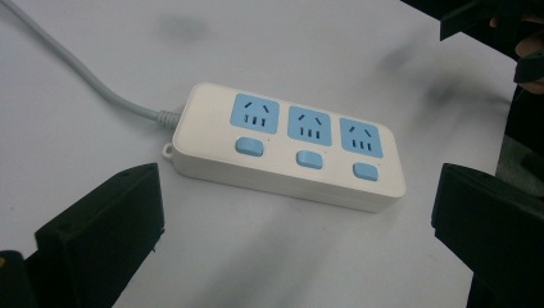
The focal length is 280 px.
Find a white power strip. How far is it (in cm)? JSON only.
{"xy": [257, 143], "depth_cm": 18.9}
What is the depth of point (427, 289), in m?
0.190
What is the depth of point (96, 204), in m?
0.065
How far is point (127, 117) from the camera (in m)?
0.216
